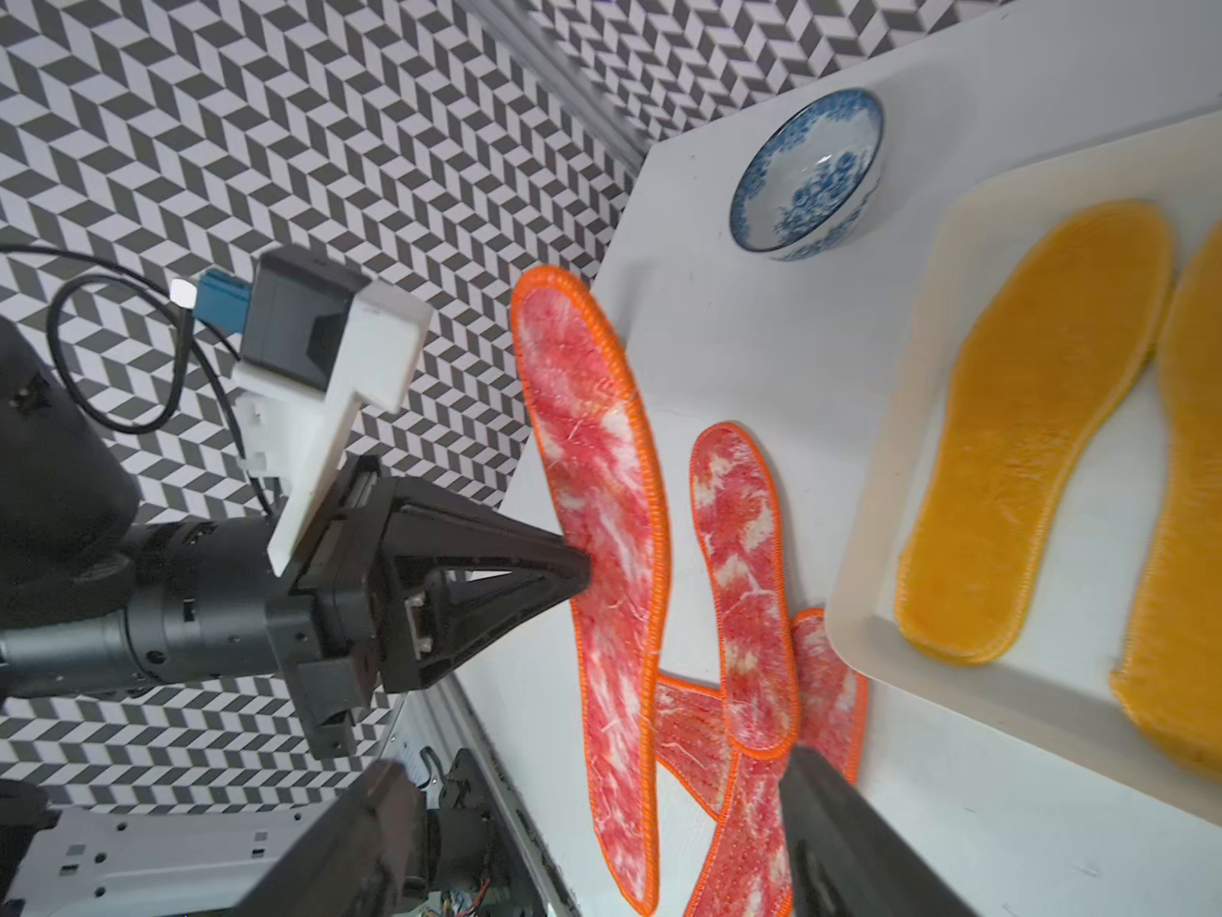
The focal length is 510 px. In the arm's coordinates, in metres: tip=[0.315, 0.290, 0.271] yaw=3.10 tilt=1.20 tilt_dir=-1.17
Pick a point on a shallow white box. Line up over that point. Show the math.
Shallow white box: at (1043, 695)
Going straight down, the gripper lands at: (963, 795)
Offset right in the image ≈ 0.045 m
Offset up in the image ≈ 0.037 m
Image right, in the arm's axes = (cos(yaw), sin(yaw)) = (cos(3.10), sin(3.10)) = (-0.999, 0.042)
Image up, in the arm's axes = (-sin(yaw), cos(yaw)) = (-0.042, -0.999)
Move = offset right * image right + offset up * image up = 0.045 * (-0.999, 0.042) + 0.037 * (-0.042, -0.999) = (-0.047, -0.035) m
New position = tip + move = (0.315, 0.290) + (-0.047, -0.035) = (0.268, 0.255) m
Length of the move = sqrt((-0.047)^2 + (-0.035)^2) = 0.059 m
Lined up already (within 0.02 m)? 0.059 >= 0.02, so no
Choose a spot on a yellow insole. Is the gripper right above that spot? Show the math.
Yellow insole: at (1053, 351)
Going straight down, the gripper lands at: (963, 795)
Offset right in the image ≈ 0.105 m
Offset up in the image ≈ 0.185 m
Image right, in the arm's axes = (cos(yaw), sin(yaw)) = (cos(3.10), sin(3.10)) = (-0.999, 0.042)
Image up, in the arm's axes = (-sin(yaw), cos(yaw)) = (-0.042, -0.999)
Move = offset right * image right + offset up * image up = 0.105 * (-0.999, 0.042) + 0.185 * (-0.042, -0.999) = (-0.113, -0.180) m
New position = tip + move = (0.315, 0.290) + (-0.113, -0.180) = (0.202, 0.110) m
Length of the move = sqrt((-0.113)^2 + (-0.180)^2) = 0.213 m
Lined up (within 0.02 m)? 0.213 >= 0.02, so no
